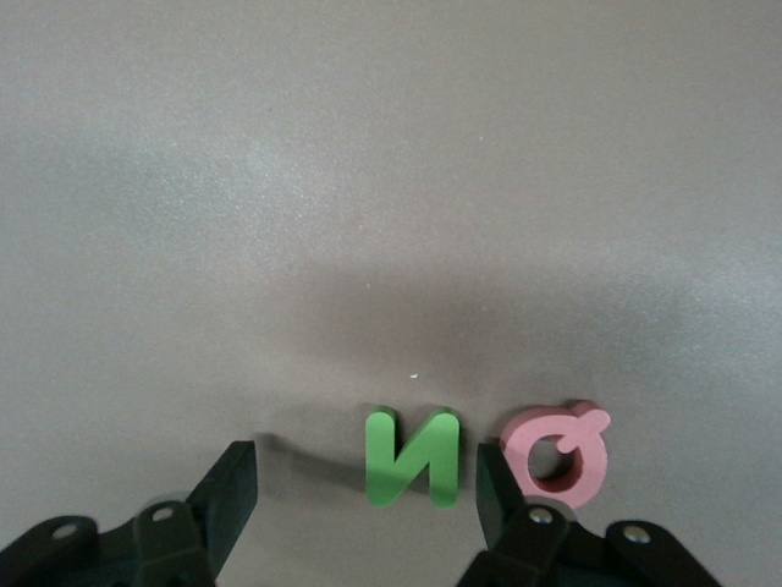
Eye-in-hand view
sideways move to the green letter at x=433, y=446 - right: 23 mm
